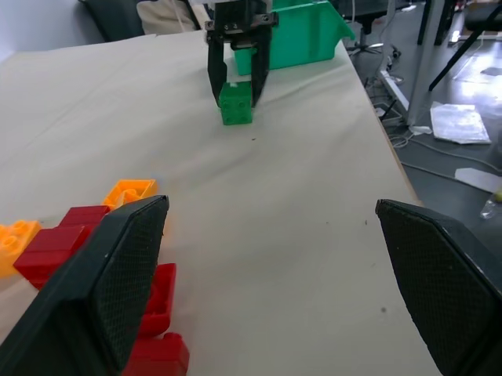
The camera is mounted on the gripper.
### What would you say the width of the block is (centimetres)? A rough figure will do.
3

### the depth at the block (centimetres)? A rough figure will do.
32

